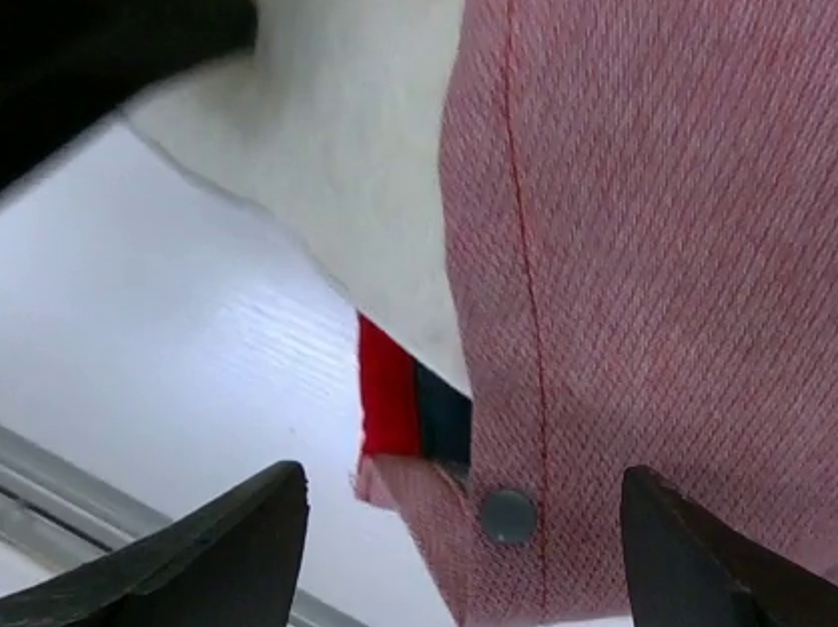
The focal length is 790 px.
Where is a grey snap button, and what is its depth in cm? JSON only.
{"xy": [508, 513], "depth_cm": 16.9}
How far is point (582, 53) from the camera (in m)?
0.14
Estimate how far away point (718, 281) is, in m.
0.15
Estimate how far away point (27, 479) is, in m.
0.32
